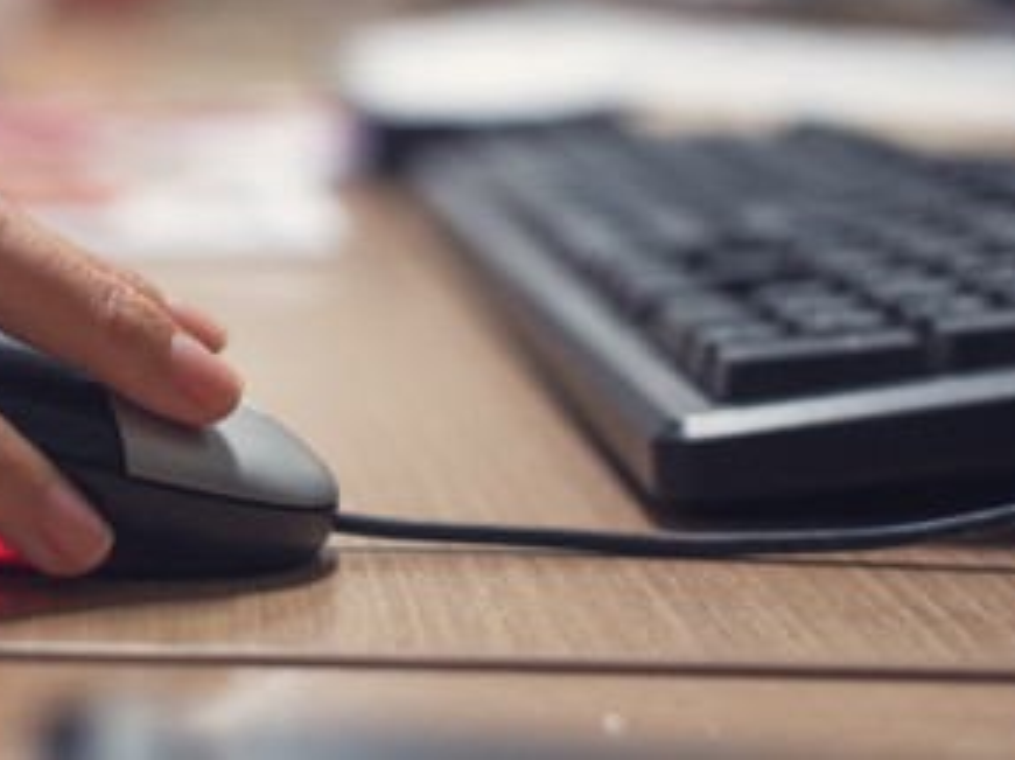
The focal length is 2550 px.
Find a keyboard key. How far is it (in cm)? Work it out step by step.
Location: (810, 365)
Edges: (705, 376), (922, 351)
Size in the image = √((922 - 705)² + (376 - 351)²) = 218 px
Physical size ≈ 3.8 cm
Distance from the camera = focal length · physical size / size in the image = 2550 · 3.8 / 218 = 44.4 cm
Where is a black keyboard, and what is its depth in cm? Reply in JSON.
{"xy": [775, 299], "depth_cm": 48.1}
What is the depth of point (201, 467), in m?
0.41
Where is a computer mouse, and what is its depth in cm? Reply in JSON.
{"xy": [89, 443], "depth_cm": 40.5}
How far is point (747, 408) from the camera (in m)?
0.45
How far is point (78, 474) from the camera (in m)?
0.40
